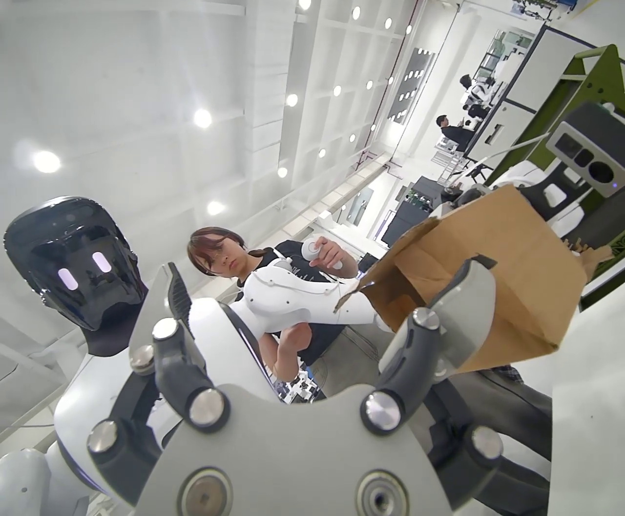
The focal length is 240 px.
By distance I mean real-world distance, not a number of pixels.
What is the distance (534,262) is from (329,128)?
5.390 metres

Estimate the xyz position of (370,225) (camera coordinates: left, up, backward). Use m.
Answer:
(-1.489, 0.522, -5.741)

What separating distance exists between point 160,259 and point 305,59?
4.187 metres

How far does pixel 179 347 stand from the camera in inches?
2.79

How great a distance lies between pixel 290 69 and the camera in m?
3.918

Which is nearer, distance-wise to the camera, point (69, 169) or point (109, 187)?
point (69, 169)

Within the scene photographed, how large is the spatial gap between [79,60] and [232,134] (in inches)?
78.47

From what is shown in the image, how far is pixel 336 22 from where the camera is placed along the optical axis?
3658mm

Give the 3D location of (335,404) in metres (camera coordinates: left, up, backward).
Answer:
(-0.006, -0.040, -0.056)

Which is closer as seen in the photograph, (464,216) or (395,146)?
(464,216)

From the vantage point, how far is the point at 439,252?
0.396ft

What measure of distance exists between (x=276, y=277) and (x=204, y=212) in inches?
161.04

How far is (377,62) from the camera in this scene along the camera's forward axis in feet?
15.463

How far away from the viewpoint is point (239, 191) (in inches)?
171.54

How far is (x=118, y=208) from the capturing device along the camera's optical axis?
10.094 feet

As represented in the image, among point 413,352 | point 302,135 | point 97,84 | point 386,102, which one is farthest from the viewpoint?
point 386,102

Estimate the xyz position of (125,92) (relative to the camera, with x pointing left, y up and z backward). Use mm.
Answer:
(2112, 1753, -2477)

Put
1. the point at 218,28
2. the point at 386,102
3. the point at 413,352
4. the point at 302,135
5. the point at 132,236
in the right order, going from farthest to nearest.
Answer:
the point at 386,102, the point at 302,135, the point at 132,236, the point at 218,28, the point at 413,352

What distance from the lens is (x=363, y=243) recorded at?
5.351 meters

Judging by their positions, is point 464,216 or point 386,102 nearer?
point 464,216

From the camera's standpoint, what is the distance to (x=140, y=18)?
2.205 meters

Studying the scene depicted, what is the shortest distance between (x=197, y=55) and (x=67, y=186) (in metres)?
2.252

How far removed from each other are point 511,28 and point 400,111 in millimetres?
2401
